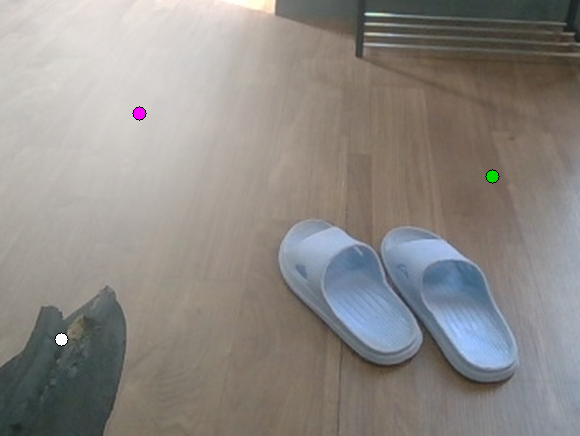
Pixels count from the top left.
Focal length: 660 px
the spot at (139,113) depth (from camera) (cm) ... 119.4
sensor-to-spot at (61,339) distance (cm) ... 8.7
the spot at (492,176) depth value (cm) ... 101.2
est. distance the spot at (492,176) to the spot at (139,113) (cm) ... 63.0
